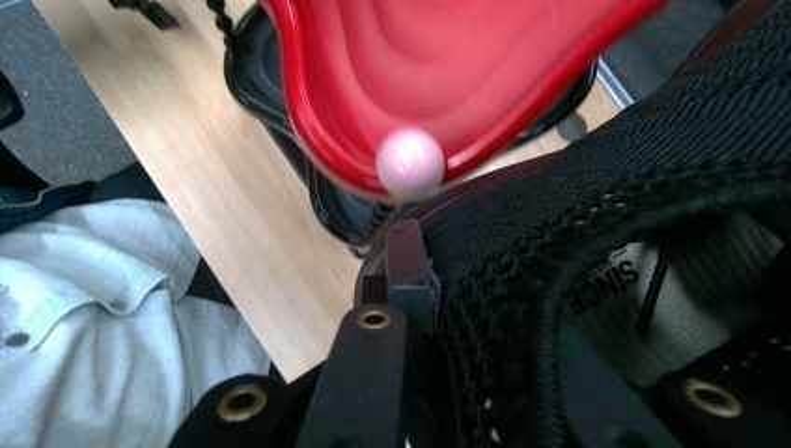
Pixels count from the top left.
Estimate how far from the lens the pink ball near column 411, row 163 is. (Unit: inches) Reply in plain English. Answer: In camera coordinates, the pink ball near column 411, row 163 has a depth of 7.4 inches.
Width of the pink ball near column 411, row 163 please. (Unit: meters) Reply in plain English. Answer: The span of the pink ball near column 411, row 163 from edge to edge is 0.033 meters.
